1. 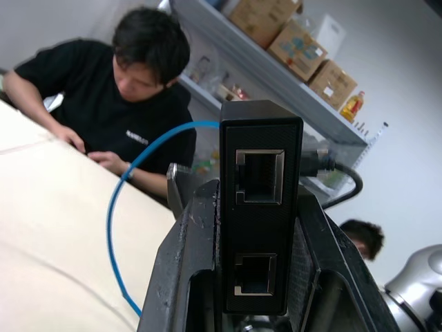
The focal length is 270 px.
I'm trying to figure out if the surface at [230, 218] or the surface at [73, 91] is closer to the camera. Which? surface at [230, 218]
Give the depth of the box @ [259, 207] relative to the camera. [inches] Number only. 2.8
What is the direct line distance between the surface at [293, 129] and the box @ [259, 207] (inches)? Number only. 0.9
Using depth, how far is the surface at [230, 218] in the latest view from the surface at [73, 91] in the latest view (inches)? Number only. 39.4
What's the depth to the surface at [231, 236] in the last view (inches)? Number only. 2.9
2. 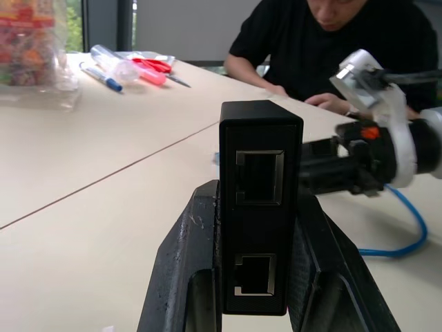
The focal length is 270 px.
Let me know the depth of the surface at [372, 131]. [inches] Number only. 8.6
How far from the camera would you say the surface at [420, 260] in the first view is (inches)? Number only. 12.1
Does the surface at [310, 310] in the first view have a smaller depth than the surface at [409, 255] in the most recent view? yes
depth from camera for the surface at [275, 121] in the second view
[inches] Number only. 2.6
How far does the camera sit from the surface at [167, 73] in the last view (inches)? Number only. 24.0
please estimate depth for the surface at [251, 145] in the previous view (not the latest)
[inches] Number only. 2.7
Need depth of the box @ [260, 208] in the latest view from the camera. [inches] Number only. 2.8
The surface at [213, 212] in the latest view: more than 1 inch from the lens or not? yes
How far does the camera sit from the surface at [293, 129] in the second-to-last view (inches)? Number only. 2.7
